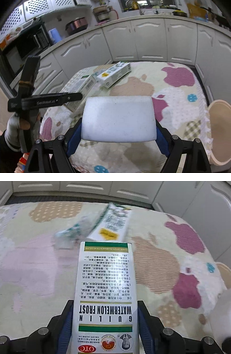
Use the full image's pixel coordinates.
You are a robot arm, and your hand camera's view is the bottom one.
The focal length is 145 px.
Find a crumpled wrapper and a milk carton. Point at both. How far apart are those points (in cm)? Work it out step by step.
Crumpled wrapper: pixel (70, 233), depth ≈ 20.3 cm
Milk carton: pixel (112, 227), depth ≈ 21.3 cm
Gap in the image plane ≈ 6.3 cm
Depth gap = 21.3 - 20.3 = 1.0 cm
Distance = √(gap in the image plane² + depth gap²) = √(6.3² + 1.0²) = 6.4 cm
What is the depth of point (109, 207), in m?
0.243
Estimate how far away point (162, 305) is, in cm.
20.6
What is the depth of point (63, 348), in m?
0.076
